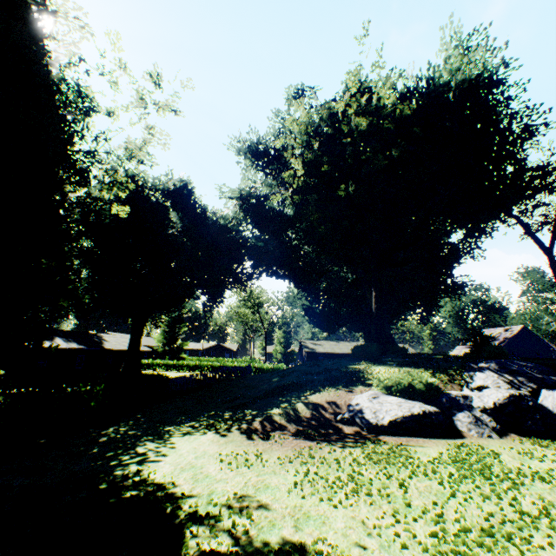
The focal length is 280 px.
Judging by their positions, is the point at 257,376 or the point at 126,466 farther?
the point at 257,376

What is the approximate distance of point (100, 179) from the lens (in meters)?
32.3

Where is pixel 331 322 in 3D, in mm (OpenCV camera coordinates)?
(8390, 7026, 43656)

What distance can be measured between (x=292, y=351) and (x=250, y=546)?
73662mm

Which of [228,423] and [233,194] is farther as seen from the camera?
[233,194]

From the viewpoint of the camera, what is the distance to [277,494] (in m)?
5.99

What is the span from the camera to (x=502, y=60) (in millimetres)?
19219

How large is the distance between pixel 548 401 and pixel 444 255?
27736 millimetres

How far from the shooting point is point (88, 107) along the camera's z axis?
12453 millimetres

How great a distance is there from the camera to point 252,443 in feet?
30.4

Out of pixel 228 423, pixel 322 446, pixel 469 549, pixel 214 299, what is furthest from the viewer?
pixel 214 299

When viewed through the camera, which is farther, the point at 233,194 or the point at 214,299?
the point at 214,299

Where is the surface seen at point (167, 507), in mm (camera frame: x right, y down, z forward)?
(-2210, 4585, 5547)

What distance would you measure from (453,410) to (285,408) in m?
7.38

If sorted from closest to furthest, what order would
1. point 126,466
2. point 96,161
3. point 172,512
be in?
point 172,512 → point 126,466 → point 96,161

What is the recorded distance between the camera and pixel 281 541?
447 centimetres

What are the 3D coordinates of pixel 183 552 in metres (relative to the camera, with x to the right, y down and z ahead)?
(-1.43, 4.16, 4.21)

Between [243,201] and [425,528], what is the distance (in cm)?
3058

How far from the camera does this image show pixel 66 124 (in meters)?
19.5

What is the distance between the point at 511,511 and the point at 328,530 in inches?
158

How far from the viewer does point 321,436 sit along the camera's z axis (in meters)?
10.4

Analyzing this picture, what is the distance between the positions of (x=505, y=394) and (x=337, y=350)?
39.7 meters

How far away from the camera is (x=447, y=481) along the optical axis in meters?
6.89
